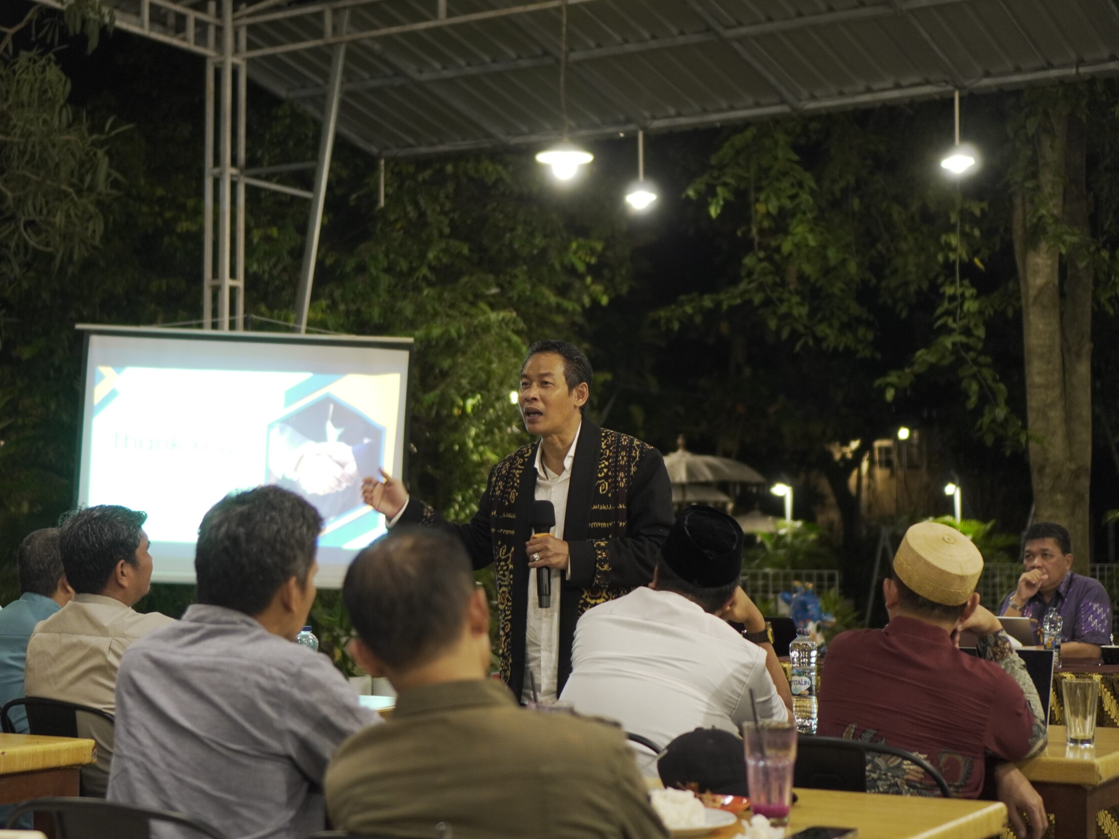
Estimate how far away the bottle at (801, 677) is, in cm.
422.0
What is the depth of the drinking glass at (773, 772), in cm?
276.0
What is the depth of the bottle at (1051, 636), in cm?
685.0
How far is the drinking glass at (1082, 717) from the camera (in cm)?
403.0
